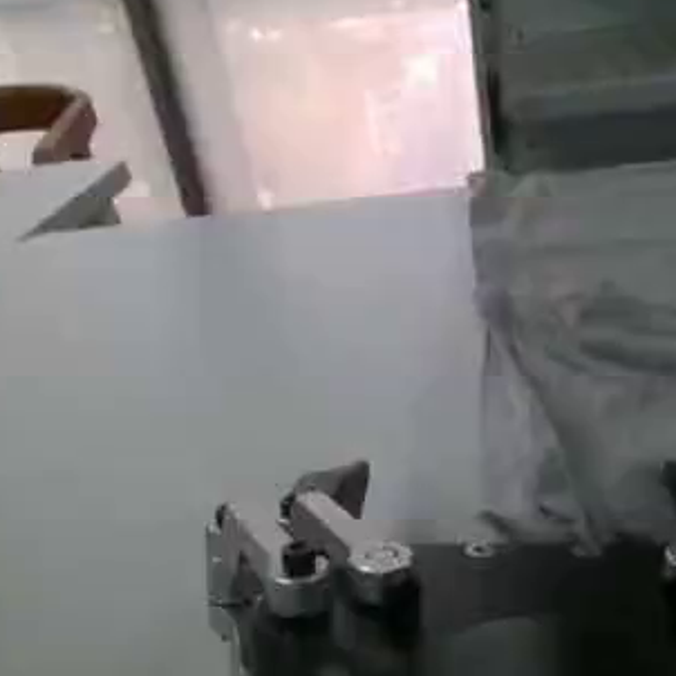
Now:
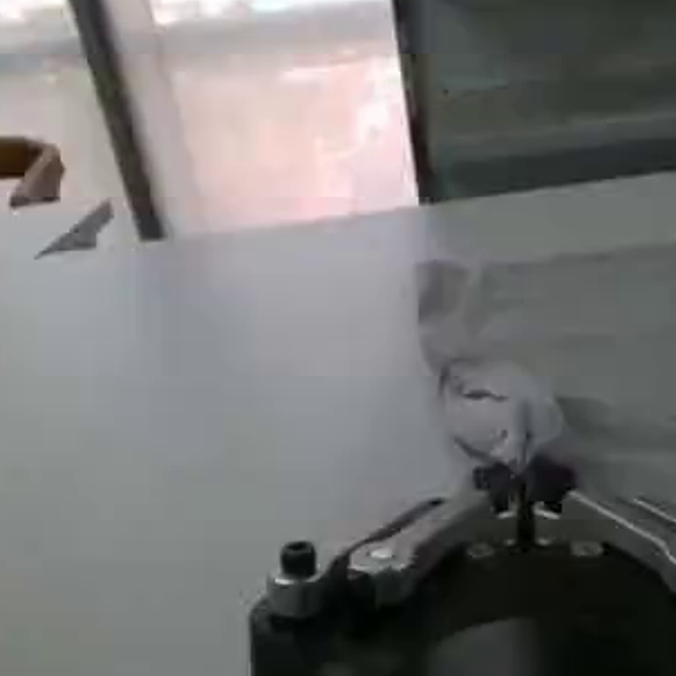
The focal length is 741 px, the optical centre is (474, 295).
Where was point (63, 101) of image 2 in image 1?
[98, 45]
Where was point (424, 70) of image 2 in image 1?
[496, 9]
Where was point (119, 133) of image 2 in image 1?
[158, 80]
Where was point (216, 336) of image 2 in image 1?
[238, 380]
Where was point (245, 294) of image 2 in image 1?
[282, 307]
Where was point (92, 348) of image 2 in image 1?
[63, 389]
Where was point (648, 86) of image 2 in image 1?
out of view
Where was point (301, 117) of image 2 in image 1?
[353, 64]
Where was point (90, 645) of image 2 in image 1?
out of view
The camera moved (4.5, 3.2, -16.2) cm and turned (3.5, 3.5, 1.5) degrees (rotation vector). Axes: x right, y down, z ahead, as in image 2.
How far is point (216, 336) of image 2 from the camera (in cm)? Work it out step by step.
Same point in image 1: (238, 380)
Lens distortion: small
Without the rotation = (238, 380) rotated by (-3.5, -3.5, -1.5) degrees = (188, 436)
Parallax in y = 436 − 336 = 100 px
Pixels from centre = 436 − 295 = 141 px
Depth = (focal length × move down − pixels from centre × move ahead) ÷ parallax = (741 × 3.2 − 141 × (-16.2)) ÷ 100 = (2371.2 − (-2284.2)) ÷ 100 = 4655.4 ÷ 100 = 46.6 cm
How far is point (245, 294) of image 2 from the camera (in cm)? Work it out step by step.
Same point in image 1: (282, 307)
Lens distortion: small
Without the rotation = (282, 307) rotated by (-3.5, -3.5, -1.5) degrees = (233, 359)
Parallax in y = 359 − 294 = 65 px
Pixels from centre = 359 − 295 = 64 px
Depth = (focal length × move down − pixels from centre × move ahead) ÷ parallax = (741 × 3.2 − 64 × (-16.2)) ÷ 65 = (2371.2 − (-1036.8)) ÷ 65 = 3408 ÷ 65 = 52.4 cm
